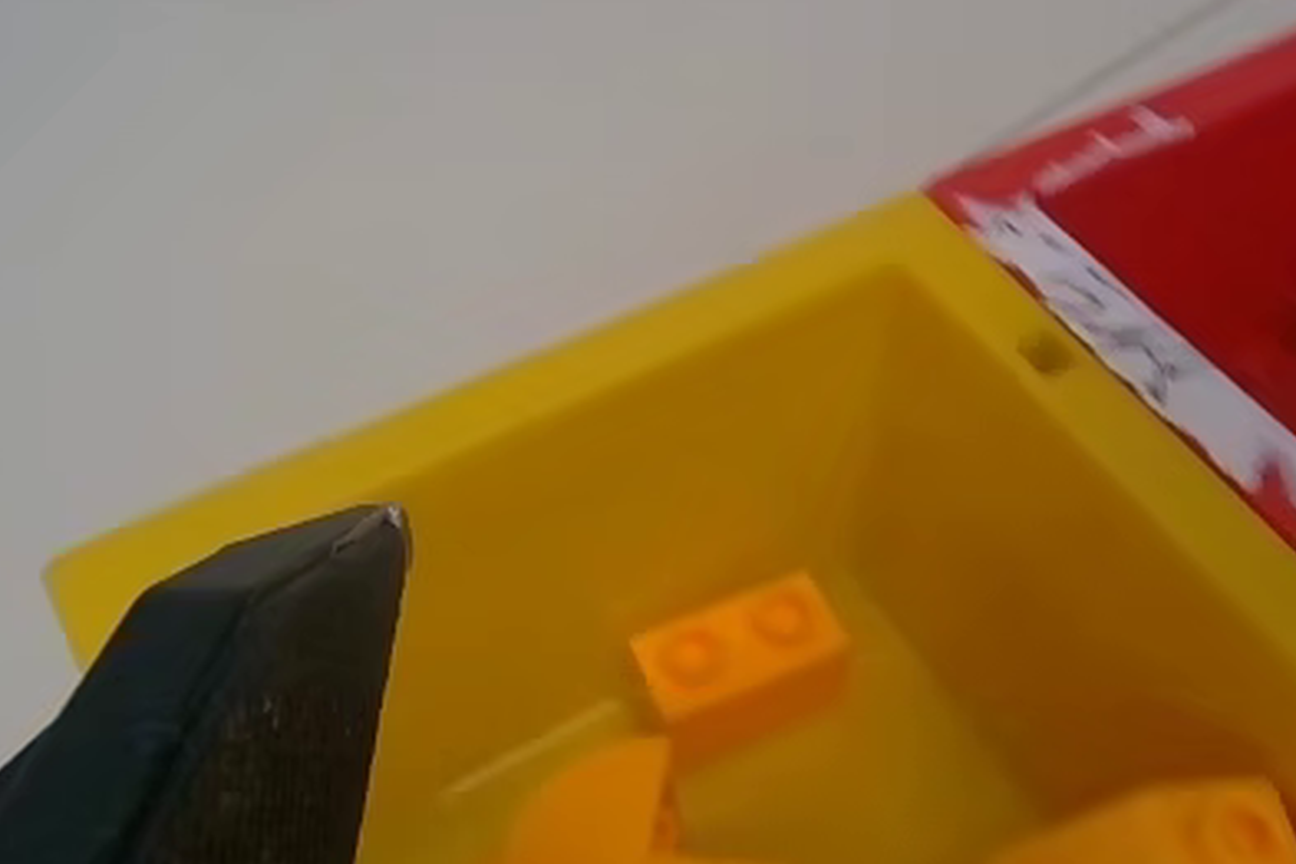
How wide is the block at pixel [746, 667], for grasping purposes? No need to be exact. Tell me briefly.

Approximately 21 millimeters.

how far away is the block at pixel [746, 667] from the camera in this shot
No need to be exact. Tell me briefly.

I'd estimate 187 millimeters.

What length does the block at pixel [746, 667] have? No need to be exact. Tell me briefly.

30 millimeters, roughly.

